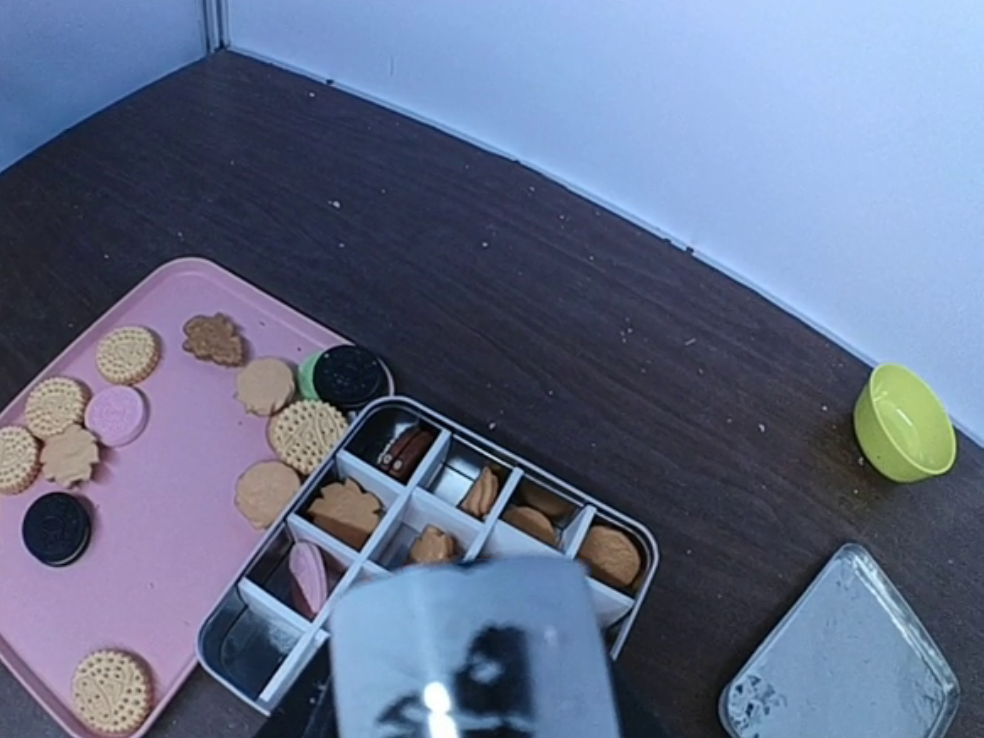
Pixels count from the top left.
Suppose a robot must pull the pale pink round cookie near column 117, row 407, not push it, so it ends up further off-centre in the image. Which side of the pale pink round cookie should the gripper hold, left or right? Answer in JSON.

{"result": "left"}

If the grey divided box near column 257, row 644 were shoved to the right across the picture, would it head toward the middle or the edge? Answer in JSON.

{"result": "the middle"}

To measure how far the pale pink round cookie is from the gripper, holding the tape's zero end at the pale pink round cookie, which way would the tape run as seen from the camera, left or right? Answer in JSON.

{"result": "right"}

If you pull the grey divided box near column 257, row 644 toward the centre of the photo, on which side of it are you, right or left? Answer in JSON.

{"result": "right"}

